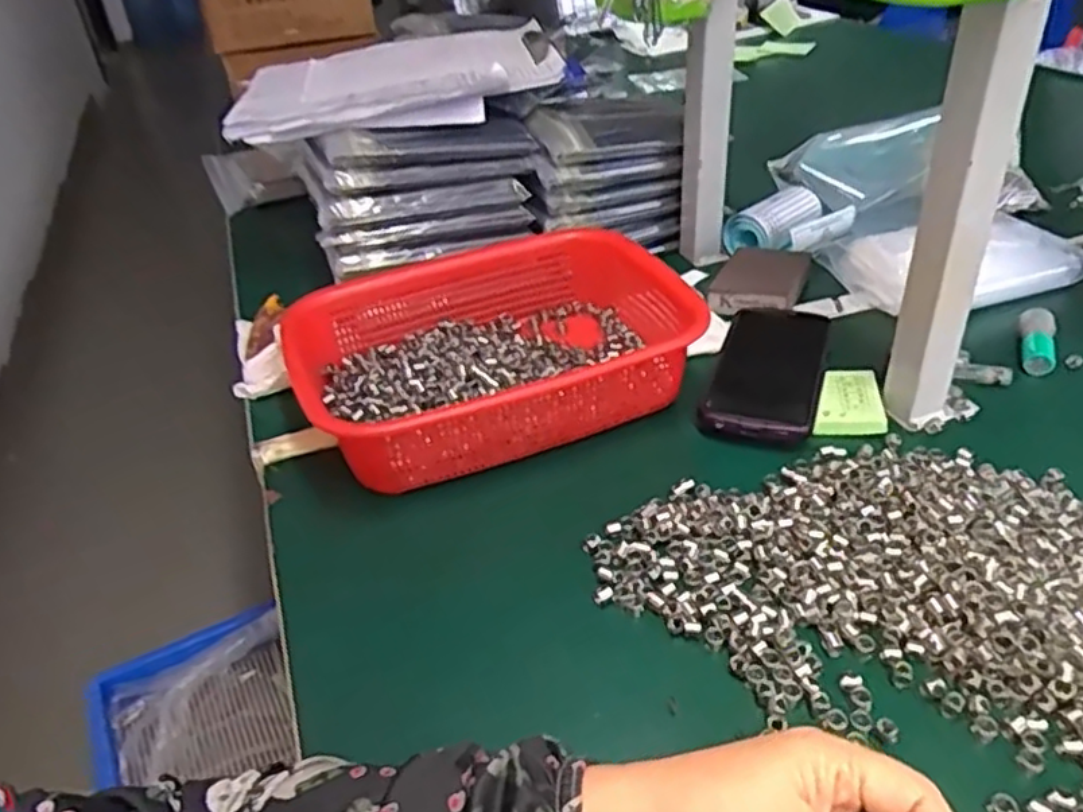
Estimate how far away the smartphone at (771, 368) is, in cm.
61.4
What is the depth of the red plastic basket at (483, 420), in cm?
61.6
